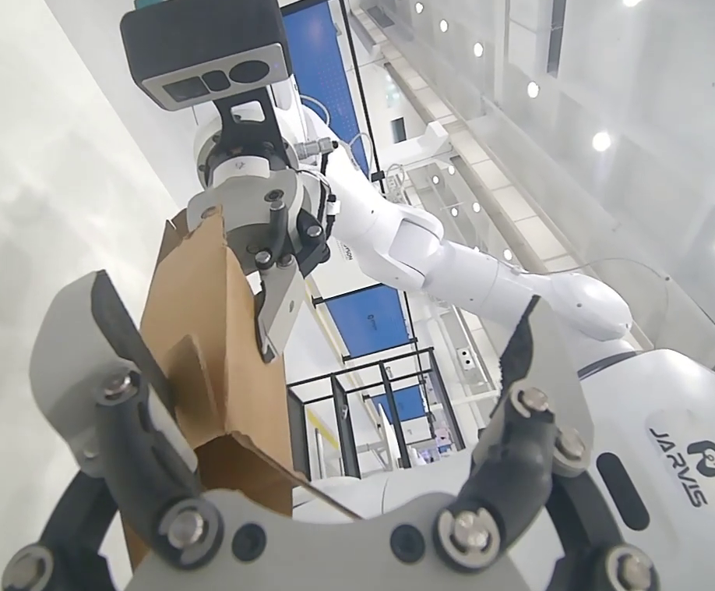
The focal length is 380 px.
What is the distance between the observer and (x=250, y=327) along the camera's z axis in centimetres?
16.2

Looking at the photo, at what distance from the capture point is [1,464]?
0.22 metres

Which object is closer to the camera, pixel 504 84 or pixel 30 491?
pixel 30 491

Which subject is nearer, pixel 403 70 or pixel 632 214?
pixel 632 214

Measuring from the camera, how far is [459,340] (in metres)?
5.46

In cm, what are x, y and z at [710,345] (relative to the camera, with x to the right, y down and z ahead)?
(337.2, 48.1, 358.2)

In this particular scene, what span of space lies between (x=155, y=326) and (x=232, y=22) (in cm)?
13.2

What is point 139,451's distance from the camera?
0.07 metres

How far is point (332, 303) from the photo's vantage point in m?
4.56

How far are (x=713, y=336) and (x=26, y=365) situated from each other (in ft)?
15.98

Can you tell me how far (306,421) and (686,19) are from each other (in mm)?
4427

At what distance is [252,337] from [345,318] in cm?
448.9

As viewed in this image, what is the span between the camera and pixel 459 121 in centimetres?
610.2

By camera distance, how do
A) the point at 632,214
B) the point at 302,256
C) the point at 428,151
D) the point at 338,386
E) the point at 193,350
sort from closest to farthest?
the point at 193,350
the point at 302,256
the point at 338,386
the point at 632,214
the point at 428,151

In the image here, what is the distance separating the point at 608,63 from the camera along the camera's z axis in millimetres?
3606

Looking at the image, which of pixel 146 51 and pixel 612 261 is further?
pixel 612 261

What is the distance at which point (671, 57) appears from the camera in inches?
119.87

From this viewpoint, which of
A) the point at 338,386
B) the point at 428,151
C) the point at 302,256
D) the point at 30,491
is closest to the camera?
the point at 302,256

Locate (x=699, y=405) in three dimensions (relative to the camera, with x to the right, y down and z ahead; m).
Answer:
(0.340, 0.109, 0.373)

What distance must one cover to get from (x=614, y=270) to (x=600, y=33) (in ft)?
8.23

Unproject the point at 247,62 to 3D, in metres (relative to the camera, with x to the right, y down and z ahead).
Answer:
(-0.046, -0.099, 0.149)

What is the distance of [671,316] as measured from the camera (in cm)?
385.9

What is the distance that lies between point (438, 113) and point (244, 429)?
273.18 inches
